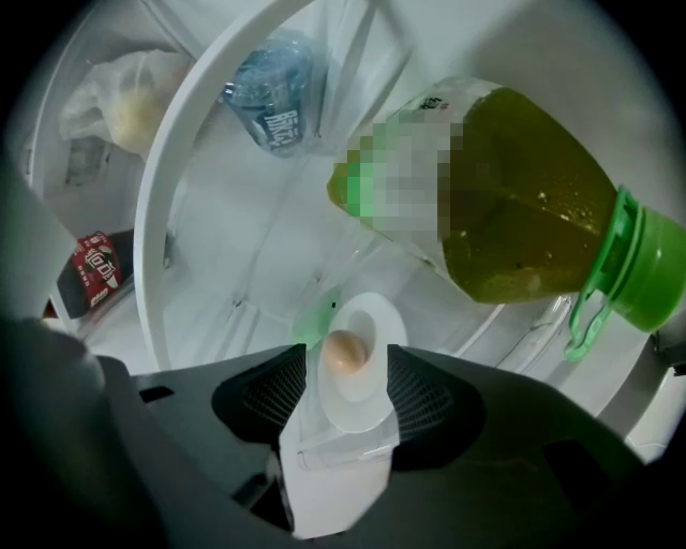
Does the width of the egg at pixel [344, 352] exceed 2.5 centimeters?
=> yes
